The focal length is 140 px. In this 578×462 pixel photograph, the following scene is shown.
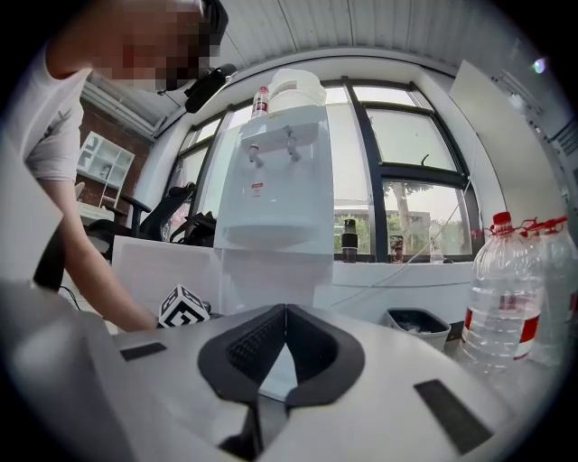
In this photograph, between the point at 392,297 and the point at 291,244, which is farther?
the point at 392,297

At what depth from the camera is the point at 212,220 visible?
1025 mm

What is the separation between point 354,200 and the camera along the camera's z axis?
2.850ft

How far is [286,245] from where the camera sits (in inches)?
10.23

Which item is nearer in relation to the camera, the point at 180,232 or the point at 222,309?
the point at 222,309

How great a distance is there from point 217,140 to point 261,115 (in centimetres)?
152.3

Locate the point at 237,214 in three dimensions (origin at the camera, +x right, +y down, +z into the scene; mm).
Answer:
(-133, -55, 342)

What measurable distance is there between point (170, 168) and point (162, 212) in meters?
1.258

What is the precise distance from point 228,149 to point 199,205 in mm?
731

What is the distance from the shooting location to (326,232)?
0.815 ft

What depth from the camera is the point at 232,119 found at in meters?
1.520

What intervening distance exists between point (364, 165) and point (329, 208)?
91.1 cm

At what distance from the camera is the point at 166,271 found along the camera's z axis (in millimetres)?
275

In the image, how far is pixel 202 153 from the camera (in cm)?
158.3

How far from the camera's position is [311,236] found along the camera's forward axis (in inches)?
9.87

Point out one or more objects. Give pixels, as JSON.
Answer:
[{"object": "water dispenser", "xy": [272, 181]}]

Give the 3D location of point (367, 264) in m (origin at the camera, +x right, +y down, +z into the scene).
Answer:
(0.312, 0.117, 0.496)

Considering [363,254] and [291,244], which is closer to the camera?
[291,244]
